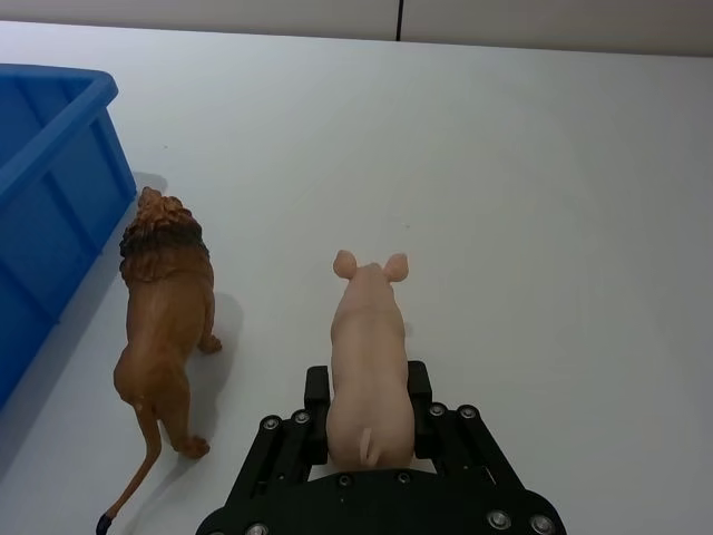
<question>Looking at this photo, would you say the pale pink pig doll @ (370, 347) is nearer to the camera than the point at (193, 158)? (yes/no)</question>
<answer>yes</answer>
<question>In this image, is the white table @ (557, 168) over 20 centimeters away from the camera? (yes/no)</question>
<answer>yes</answer>
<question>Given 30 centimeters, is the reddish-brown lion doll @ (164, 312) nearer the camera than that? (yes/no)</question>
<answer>yes</answer>
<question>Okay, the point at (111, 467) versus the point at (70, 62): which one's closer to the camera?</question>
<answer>the point at (111, 467)</answer>
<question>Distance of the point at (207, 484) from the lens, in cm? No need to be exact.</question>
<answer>roughly 17 centimeters</answer>
